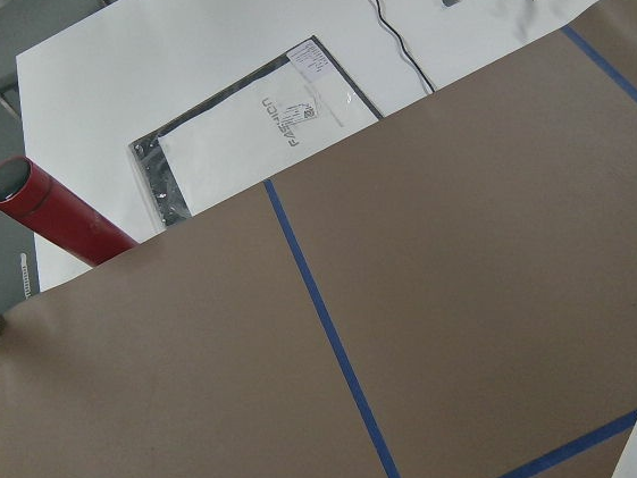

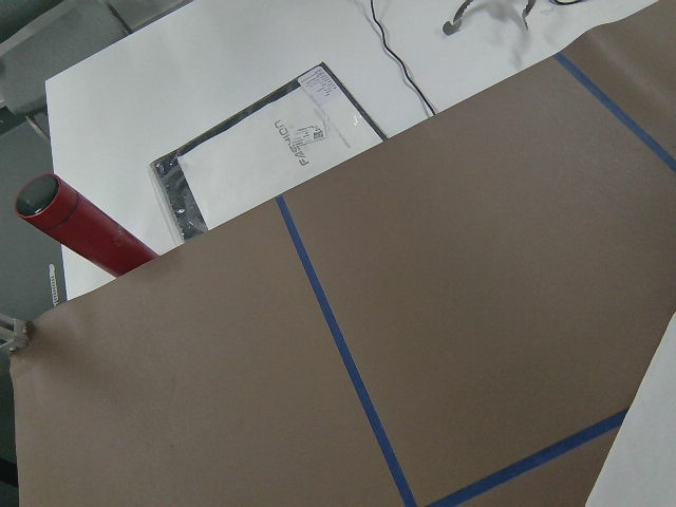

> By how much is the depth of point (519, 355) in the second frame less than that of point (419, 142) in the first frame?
0.129 m
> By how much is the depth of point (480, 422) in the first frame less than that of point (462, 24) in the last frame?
0.383 m
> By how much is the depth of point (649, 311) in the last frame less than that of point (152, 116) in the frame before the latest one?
0.447 m
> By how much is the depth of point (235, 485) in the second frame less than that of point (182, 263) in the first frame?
0.129 m
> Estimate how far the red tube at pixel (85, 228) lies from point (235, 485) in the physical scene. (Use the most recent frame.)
about 0.350 m
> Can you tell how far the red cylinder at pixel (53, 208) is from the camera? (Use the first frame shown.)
about 0.599 m
